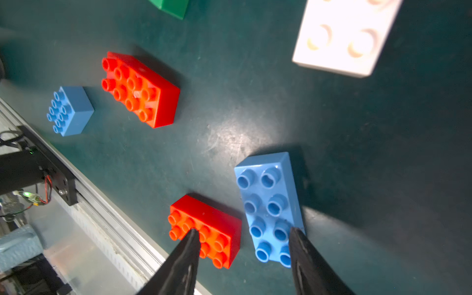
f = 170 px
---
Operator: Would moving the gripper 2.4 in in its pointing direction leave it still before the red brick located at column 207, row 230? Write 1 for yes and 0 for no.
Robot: 0
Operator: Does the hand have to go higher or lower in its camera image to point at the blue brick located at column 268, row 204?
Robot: up
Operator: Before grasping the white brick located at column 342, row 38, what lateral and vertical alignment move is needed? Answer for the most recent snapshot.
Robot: 1.6 in to the right; 3.7 in up
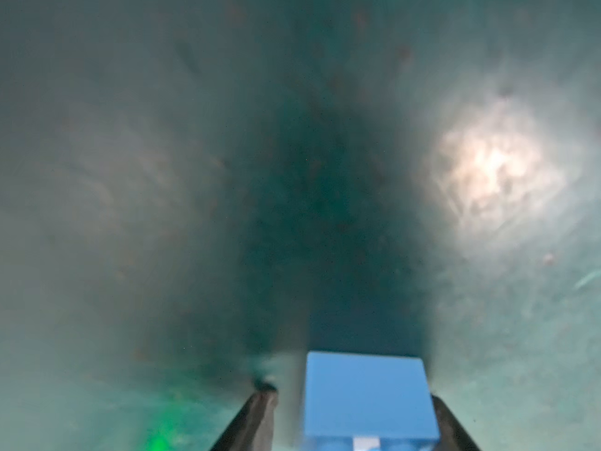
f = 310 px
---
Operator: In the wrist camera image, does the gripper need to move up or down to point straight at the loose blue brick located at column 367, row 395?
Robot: up
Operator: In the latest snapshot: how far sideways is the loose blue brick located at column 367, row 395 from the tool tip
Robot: 0.2 in to the right
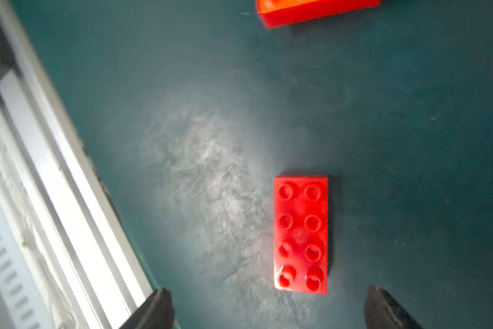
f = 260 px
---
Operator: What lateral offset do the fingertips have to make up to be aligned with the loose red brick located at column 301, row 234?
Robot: 0.9 in to the right
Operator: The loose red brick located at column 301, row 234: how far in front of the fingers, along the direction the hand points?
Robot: approximately 2.4 in
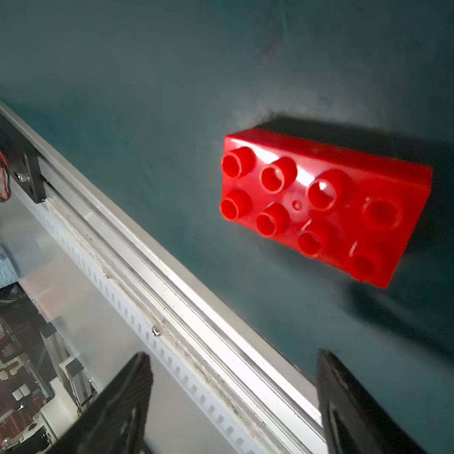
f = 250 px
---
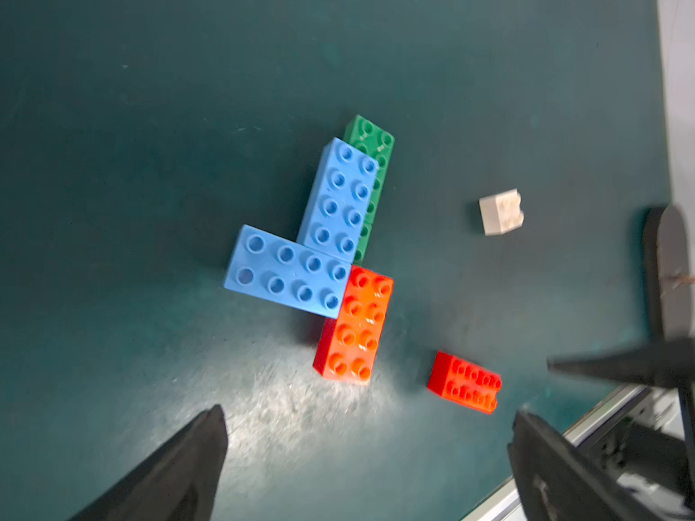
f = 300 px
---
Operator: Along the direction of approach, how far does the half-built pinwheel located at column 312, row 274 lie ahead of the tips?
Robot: approximately 3.2 in
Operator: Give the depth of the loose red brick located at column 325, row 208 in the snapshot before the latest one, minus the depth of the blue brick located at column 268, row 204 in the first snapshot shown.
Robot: -1.0 in
